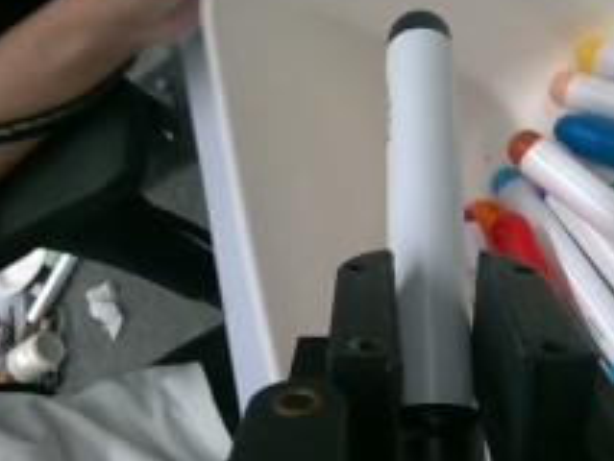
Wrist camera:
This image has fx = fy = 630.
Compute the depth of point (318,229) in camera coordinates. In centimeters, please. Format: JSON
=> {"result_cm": 16.1}
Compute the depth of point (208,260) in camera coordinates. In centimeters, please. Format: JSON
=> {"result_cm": 57.4}
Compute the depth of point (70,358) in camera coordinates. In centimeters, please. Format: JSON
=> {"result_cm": 146.8}
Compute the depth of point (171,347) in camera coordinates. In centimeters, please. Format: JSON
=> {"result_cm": 129.8}
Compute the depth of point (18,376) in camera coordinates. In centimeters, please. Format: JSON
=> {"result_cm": 144.3}
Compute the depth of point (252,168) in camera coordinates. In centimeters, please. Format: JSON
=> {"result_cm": 14.9}
